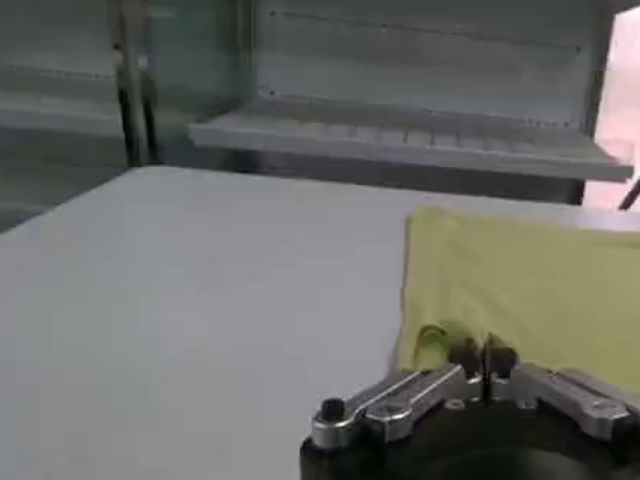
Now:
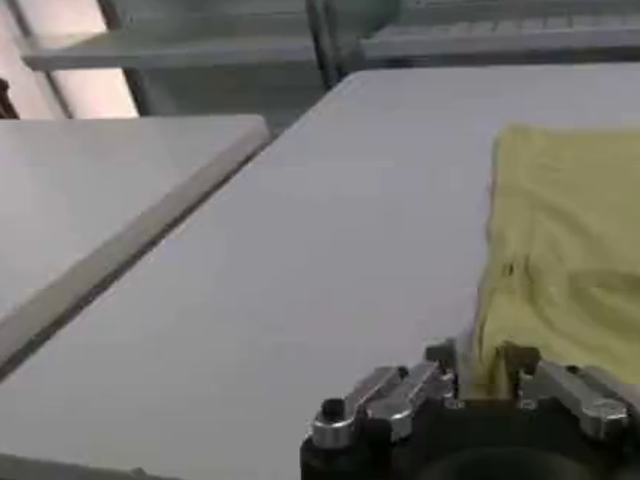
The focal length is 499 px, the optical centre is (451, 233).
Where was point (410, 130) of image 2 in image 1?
[186, 265]
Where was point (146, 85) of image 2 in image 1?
out of view
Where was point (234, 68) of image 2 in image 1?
[21, 130]
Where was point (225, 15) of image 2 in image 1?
[18, 67]
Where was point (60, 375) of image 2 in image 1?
out of view
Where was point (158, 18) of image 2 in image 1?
out of view
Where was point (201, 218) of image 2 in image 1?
out of view
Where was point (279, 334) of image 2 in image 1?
out of view
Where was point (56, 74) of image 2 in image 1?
out of view
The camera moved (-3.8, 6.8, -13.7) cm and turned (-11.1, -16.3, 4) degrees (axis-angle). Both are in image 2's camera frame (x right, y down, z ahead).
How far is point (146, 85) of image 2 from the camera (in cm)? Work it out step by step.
Match in image 1: out of view, so can't triangulate
Estimated depth ≈ 169.4 cm
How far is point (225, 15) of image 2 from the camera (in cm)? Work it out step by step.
Match in image 1: (18, 67)
Lens distortion: small
Without the rotation = (18, 67) rotated by (11.1, 16.3, -4) degrees = (190, 17)
Parallax in x = 190 - 225 = -35 px
Pixels from centre = 190 - 451 = -261 px
Depth = (focal length · move right - pixels from centre · move ahead) / parallax = (499 · (-3.8) - (-261) · (-13.7)) / (-35) = (-1896.2 - 3575.7) / (-35) = -5471.9 / (-35) = 156.3 cm
